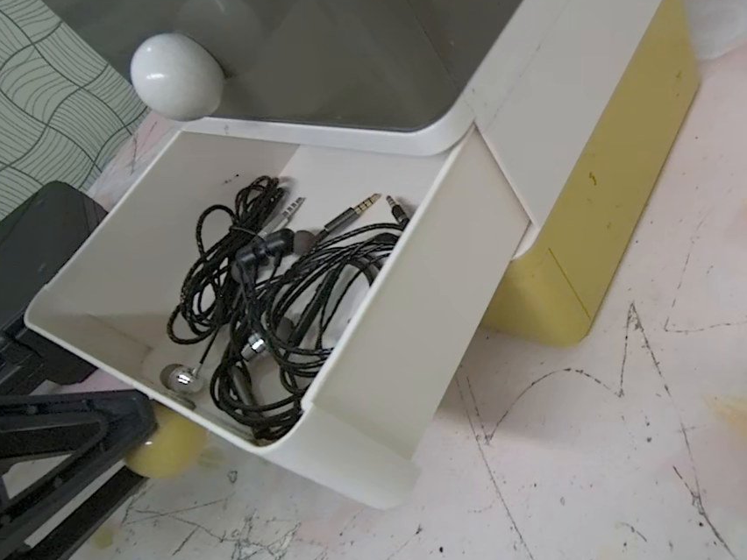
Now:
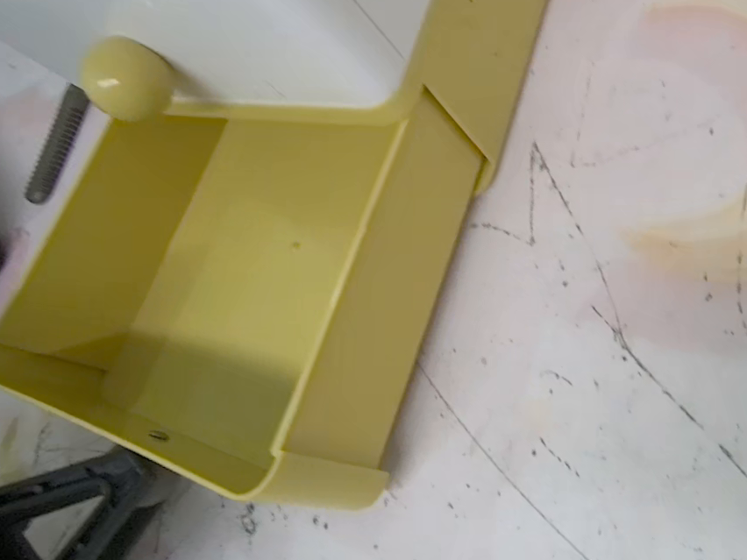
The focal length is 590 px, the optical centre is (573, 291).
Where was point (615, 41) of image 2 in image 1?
[714, 226]
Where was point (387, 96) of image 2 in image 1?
[519, 255]
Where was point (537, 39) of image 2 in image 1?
[643, 214]
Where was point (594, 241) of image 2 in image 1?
[681, 404]
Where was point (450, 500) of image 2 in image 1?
out of view
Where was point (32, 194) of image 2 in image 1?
hidden
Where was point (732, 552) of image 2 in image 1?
out of view
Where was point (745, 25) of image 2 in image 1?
out of view
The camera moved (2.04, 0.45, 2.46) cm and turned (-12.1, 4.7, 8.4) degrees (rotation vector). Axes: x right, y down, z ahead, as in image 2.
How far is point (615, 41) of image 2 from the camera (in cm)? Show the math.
Match in image 1: (714, 226)
Lens distortion: small, but non-square pixels can throw off triangulation
Depth ~ 28.6 cm
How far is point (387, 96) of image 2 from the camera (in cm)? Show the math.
Match in image 1: (519, 255)
Lens distortion: small, but non-square pixels can throw off triangulation
Depth ~ 21.6 cm
